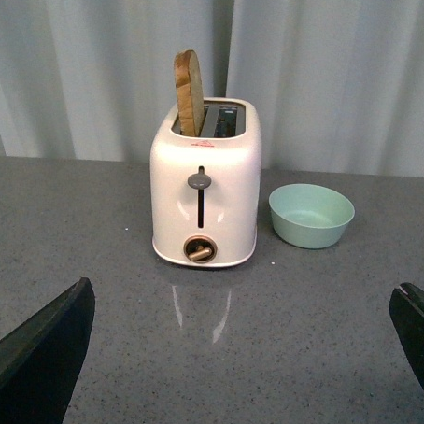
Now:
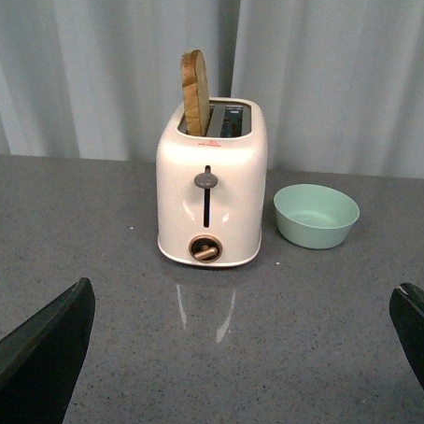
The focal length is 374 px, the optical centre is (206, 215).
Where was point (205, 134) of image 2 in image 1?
[199, 134]
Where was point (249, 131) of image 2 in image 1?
[243, 131]
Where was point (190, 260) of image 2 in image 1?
[185, 260]
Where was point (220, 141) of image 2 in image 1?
[214, 141]
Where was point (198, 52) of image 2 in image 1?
[191, 52]
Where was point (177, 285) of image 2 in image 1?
[173, 286]
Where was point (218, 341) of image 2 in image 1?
[212, 342]
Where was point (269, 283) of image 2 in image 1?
[264, 283]
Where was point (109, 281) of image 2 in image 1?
[104, 282]
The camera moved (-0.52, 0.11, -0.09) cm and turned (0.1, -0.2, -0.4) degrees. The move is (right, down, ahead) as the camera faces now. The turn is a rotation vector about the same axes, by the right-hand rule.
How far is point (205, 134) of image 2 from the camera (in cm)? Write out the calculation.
Same point in image 1: (199, 134)
Lens distortion: small
Corrected for the turn = (199, 134) rotated by (-0.1, 0.2, 0.4) degrees = (201, 135)
Disparity in x = 201 - 205 = -4 px, too small to triangulate
Depth ~ 45.5 cm
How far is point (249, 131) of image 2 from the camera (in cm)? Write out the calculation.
Same point in image 1: (243, 131)
Lens distortion: small
Corrected for the turn = (243, 131) rotated by (-0.1, 0.2, 0.4) degrees = (245, 132)
Disparity in x = 245 - 249 = -4 px, too small to triangulate
Depth ~ 43.4 cm
